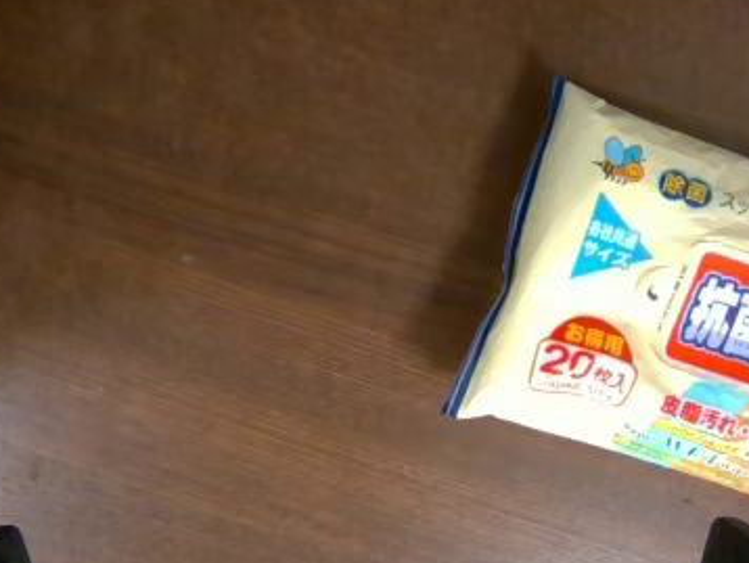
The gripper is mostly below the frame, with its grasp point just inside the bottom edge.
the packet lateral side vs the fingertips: right
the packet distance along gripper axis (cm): 16
